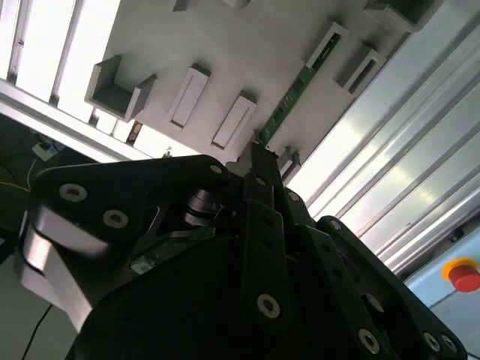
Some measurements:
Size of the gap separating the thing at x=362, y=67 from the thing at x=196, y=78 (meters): 0.11
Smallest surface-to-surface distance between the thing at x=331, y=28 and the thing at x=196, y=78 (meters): 0.08
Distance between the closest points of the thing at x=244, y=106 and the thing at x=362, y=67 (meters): 0.07
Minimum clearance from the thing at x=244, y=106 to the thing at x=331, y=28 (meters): 0.05
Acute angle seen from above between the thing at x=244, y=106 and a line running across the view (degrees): 61
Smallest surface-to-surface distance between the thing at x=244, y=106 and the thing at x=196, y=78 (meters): 0.03
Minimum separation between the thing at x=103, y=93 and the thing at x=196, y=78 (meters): 0.02
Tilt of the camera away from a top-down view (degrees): 32
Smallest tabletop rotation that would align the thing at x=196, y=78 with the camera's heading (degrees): 29
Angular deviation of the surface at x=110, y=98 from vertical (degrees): 8
